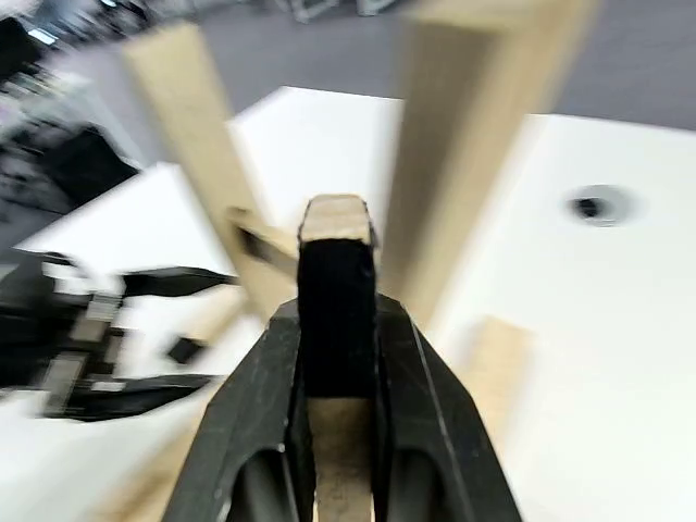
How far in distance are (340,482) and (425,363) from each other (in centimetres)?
3.2

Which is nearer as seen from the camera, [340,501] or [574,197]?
[340,501]

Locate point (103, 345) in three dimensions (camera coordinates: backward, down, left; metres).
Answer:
(-0.199, 0.038, 0.145)

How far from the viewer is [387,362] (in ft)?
0.215

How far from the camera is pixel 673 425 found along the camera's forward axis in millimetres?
195

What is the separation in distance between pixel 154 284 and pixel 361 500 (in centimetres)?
21.6

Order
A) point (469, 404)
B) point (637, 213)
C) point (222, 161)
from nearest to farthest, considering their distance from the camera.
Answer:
point (469, 404) < point (222, 161) < point (637, 213)

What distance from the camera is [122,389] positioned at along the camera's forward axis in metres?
0.188

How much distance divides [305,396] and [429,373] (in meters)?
0.025

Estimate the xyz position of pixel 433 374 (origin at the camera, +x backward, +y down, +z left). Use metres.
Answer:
(-0.064, 0.018, -0.017)

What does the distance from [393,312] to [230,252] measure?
14.5cm

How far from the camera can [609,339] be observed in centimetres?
23.6

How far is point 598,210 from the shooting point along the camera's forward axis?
30.8 cm

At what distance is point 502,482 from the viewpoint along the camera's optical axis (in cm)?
5.2

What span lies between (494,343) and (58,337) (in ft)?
0.905

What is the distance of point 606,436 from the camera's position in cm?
20.3

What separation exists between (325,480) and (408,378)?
1.20 inches

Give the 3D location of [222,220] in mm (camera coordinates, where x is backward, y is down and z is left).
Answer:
(-182, -34, 68)

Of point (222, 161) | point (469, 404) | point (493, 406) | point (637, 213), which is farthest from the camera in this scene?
point (637, 213)

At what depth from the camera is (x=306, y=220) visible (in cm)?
6.4

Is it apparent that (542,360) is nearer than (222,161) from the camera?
No

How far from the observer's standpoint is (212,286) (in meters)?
0.252

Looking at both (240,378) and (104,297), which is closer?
(240,378)
